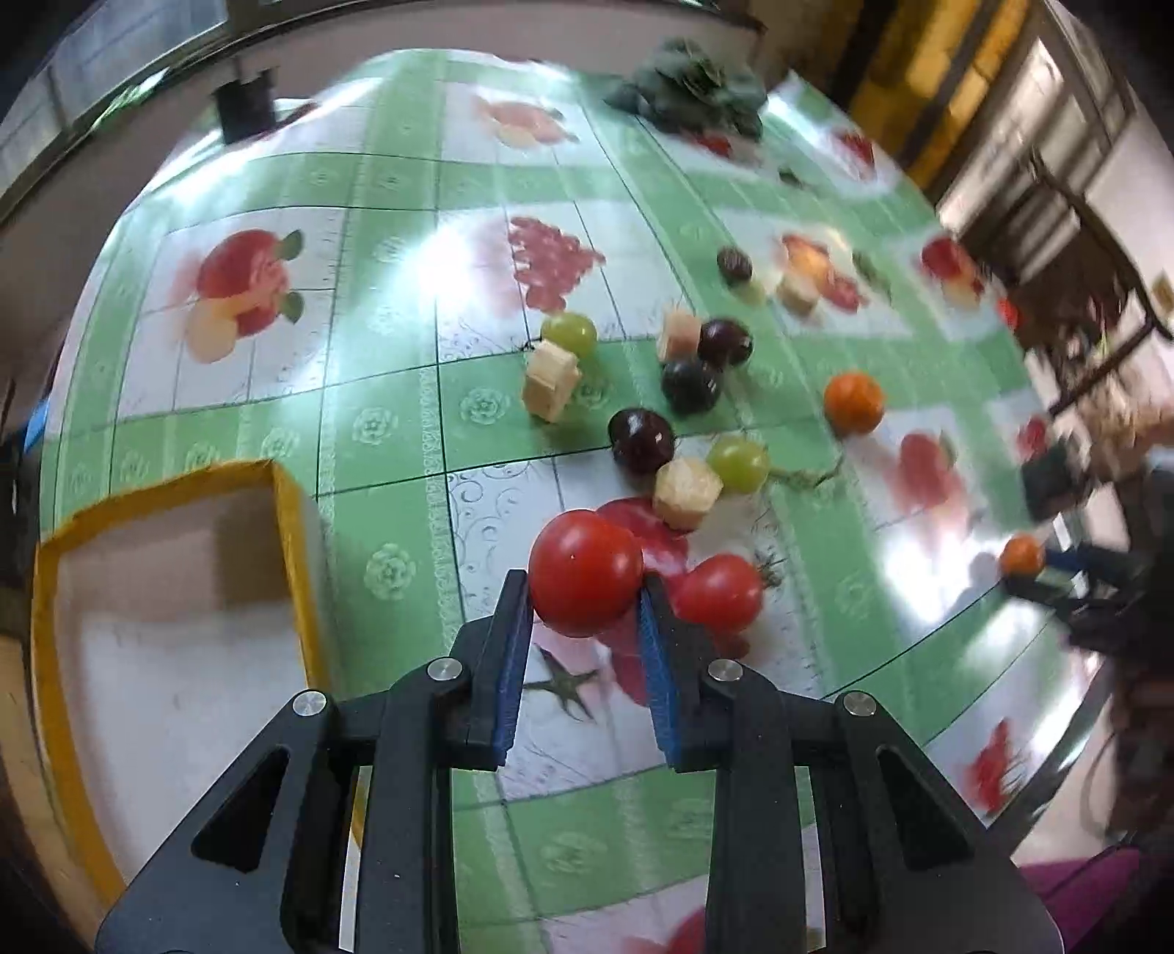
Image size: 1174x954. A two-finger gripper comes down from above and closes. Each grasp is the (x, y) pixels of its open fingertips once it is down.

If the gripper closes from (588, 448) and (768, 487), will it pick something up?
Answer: Yes

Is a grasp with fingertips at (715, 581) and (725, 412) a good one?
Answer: No

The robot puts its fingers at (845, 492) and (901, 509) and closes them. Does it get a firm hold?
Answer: No

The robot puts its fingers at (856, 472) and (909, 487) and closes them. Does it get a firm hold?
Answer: No

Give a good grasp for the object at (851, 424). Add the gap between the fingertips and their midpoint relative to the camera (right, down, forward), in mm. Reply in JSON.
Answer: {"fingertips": [[812, 374], [875, 452]], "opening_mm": 57, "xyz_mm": [148, -37, 222]}

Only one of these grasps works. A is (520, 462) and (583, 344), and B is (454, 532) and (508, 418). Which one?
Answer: A

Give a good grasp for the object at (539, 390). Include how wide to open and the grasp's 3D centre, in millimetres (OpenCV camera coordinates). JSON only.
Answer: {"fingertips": [[506, 380], [591, 412]], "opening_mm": 41, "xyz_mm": [-15, -37, 199]}

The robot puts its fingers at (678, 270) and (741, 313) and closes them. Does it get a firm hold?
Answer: No

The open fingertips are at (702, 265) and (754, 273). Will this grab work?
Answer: Yes

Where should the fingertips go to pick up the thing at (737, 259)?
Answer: [[698, 256], [762, 289]]

